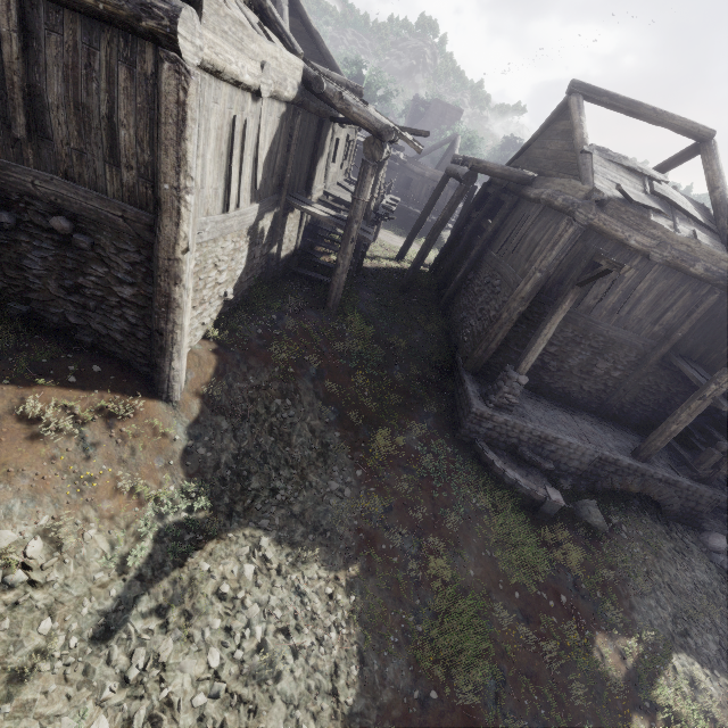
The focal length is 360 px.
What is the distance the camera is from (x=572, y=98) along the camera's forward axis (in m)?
11.9

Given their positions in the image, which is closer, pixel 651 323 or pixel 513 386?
pixel 513 386

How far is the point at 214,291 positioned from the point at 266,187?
9.90 feet

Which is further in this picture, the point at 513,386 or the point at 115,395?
the point at 513,386

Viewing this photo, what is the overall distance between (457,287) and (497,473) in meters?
8.53

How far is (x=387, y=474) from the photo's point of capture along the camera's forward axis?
8898 mm

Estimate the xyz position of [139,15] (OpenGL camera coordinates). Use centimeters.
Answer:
(-265, 411, -429)

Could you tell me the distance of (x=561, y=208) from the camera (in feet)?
34.3

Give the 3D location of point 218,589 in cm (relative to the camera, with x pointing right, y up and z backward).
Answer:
(-237, -370, -596)

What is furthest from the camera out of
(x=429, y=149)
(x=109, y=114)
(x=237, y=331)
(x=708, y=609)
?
(x=429, y=149)

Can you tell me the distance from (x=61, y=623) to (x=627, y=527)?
12.9 meters

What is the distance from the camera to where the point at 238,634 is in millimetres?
5656

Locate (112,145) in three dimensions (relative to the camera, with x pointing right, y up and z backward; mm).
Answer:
(-3450, 2998, -4984)

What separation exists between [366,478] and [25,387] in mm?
6455

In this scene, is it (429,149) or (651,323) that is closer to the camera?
(651,323)

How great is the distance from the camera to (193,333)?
743 centimetres

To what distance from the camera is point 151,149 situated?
16.3ft

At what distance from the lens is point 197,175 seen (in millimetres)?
5250

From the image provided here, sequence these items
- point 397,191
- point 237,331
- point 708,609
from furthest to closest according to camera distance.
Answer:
point 397,191
point 708,609
point 237,331

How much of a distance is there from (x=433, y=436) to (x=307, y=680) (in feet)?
20.6

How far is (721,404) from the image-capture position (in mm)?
9523

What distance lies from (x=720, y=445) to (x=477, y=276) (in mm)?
9160

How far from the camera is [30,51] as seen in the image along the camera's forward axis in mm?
4637
